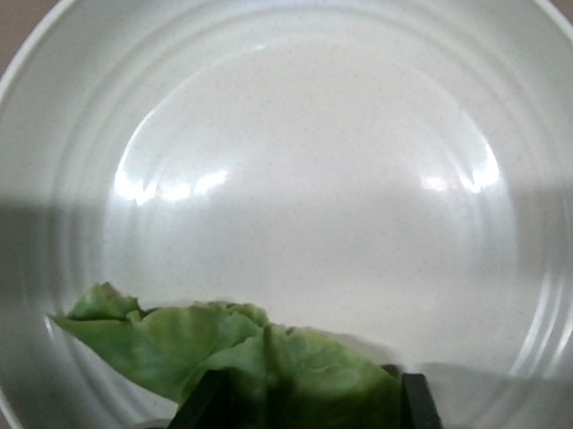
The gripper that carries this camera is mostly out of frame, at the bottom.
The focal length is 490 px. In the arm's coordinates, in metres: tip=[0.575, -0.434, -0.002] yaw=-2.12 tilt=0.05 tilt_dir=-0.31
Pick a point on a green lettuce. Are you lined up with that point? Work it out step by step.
Green lettuce: at (278, 386)
Going straight down, the gripper lands at: (314, 411)
Gap right in the image: about -0.010 m
Gap up in the image: about 0.014 m
Image right, in the arm's axes = (cos(yaw), sin(yaw)) = (cos(-2.12), sin(-2.12)) = (-0.522, -0.853)
Image up, in the arm's axes = (-sin(yaw), cos(yaw)) = (0.853, -0.522)
Move = gap right * image right + gap up * image up = -0.010 * (-0.522, -0.853) + 0.014 * (0.853, -0.522) = (0.017, 0.001) m
New position = tip + move = (0.575, -0.434) + (0.017, 0.001) = (0.592, -0.433) m
Length of the move = sqrt(0.017^2 + 0.001^2) = 0.017 m
Lined up (within 0.02 m)? 0.017 < 0.02, so yes
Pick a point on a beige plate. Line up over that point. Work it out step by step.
Beige plate: at (318, 146)
Going straight down, the gripper lands at: (314, 411)
Gap right in the image: about 0.004 m
Gap up in the image: about 0.088 m
Image right, in the arm's axes = (cos(yaw), sin(yaw)) = (cos(-2.12), sin(-2.12)) = (-0.522, -0.853)
Image up, in the arm's axes = (-sin(yaw), cos(yaw)) = (0.853, -0.522)
Move = gap right * image right + gap up * image up = 0.004 * (-0.522, -0.853) + 0.088 * (0.853, -0.522) = (0.073, -0.049) m
New position = tip + move = (0.575, -0.434) + (0.073, -0.049) = (0.648, -0.483) m
Length of the move = sqrt(0.073^2 + (-0.049)^2) = 0.088 m
Lined up already (within 0.02 m)? 0.088 >= 0.02, so no
